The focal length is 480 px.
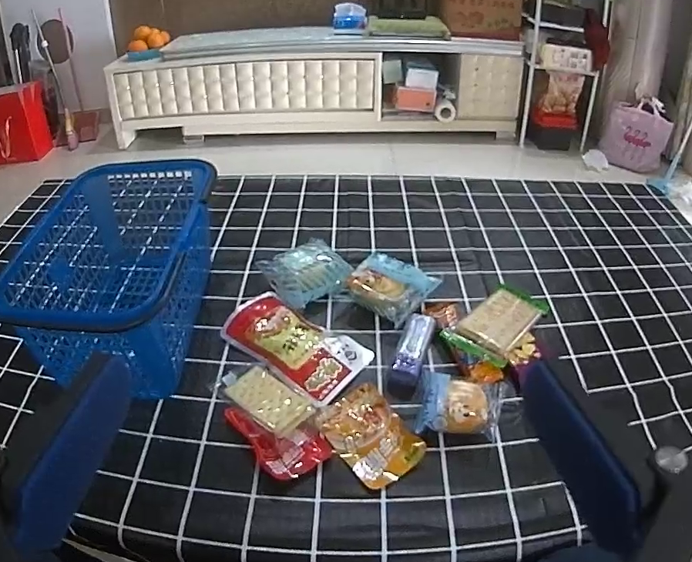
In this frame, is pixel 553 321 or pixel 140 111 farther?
pixel 140 111

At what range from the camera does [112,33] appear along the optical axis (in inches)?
71.55

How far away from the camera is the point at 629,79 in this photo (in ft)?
5.187

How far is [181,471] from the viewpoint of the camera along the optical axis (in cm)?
35.4

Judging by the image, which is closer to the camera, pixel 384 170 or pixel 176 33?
pixel 384 170

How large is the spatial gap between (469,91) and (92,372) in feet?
6.222

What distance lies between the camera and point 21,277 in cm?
37.2

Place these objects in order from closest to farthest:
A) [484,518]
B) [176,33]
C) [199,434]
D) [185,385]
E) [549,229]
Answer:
1. [484,518]
2. [199,434]
3. [185,385]
4. [549,229]
5. [176,33]

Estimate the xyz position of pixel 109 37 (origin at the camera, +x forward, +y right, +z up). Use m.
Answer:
(1.828, -1.132, 1.137)

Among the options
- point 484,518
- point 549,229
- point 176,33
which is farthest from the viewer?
point 176,33

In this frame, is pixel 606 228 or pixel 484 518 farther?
pixel 606 228

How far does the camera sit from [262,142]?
1.834 meters

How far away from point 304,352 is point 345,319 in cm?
7.2

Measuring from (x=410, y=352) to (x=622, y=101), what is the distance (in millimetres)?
1812

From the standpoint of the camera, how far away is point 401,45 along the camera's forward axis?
1.596m

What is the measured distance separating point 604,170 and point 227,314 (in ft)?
5.635

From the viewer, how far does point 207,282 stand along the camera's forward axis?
53.6 cm

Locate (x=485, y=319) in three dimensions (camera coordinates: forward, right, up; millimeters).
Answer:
(454, 137, -40)

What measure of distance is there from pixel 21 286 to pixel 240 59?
4.995ft

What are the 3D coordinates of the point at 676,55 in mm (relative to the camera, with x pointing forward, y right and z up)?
(1537, 1493, 937)

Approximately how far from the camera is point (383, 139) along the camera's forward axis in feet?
6.073

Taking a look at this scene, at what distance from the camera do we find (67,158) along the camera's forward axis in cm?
181.5

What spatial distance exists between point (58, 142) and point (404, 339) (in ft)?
7.173
